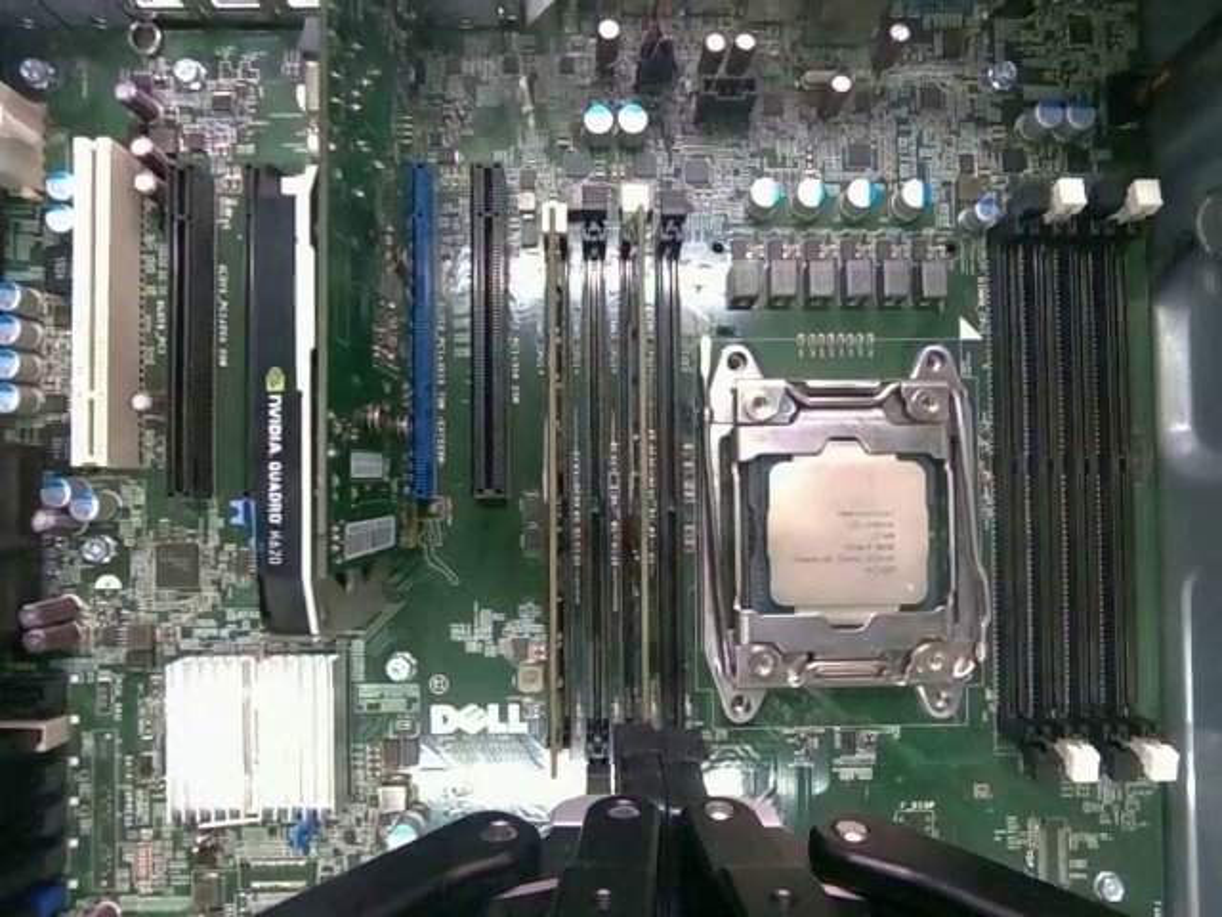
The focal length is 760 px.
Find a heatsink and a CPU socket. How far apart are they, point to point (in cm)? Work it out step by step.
Heatsink: pixel (249, 738), depth ≈ 19.5 cm
CPU socket: pixel (850, 526), depth ≈ 20.2 cm
Gap in the image plane ≈ 16.7 cm
Depth gap = 20.2 - 19.5 = 0.7 cm
Total distance = sqrt(gap in the image plane^2 + depth gap^2) = sqrt(16.7^2 + 0.7^2) = 16.7 cm
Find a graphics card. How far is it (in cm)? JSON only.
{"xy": [283, 383], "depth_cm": 13.9}
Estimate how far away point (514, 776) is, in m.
0.21
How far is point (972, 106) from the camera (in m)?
0.21
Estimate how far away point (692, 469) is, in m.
0.21
